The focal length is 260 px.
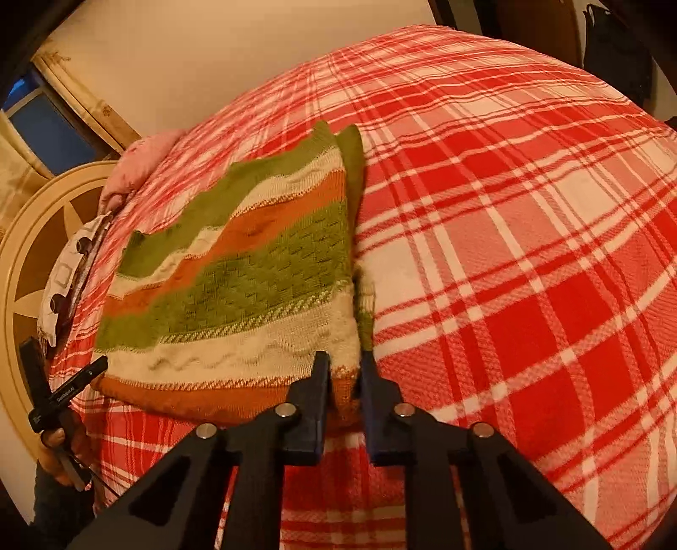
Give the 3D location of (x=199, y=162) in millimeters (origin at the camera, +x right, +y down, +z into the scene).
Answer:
(-334, -300, 489)

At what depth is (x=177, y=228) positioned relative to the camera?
31.4 centimetres

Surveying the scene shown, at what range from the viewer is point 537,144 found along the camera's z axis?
0.499 feet

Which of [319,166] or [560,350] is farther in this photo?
[319,166]

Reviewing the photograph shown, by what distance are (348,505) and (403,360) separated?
0.259 ft

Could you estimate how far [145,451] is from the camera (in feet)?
0.507

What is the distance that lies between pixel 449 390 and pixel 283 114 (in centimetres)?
48.5

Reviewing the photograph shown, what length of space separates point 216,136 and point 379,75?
469mm

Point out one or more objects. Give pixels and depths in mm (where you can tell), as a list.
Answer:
- round headboard (38, 236)
- sweater (253, 270): 159 mm

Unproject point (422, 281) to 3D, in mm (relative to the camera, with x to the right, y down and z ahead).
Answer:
(45, -5, 141)

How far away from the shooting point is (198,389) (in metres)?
0.137

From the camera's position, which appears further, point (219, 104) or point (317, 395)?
point (219, 104)

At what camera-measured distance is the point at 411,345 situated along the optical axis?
0.410 feet

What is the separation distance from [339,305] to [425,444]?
0.082 metres

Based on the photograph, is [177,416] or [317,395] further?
[177,416]

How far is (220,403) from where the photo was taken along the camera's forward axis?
12.9cm

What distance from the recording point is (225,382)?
0.436 feet

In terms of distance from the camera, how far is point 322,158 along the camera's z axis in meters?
0.191
